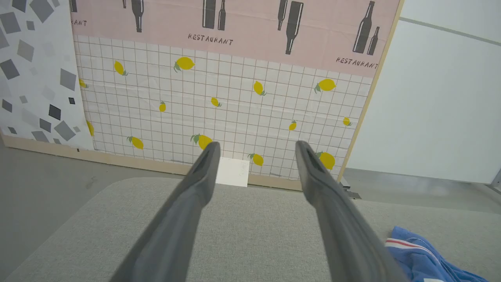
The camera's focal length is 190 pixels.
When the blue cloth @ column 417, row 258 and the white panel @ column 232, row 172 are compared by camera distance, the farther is the white panel.
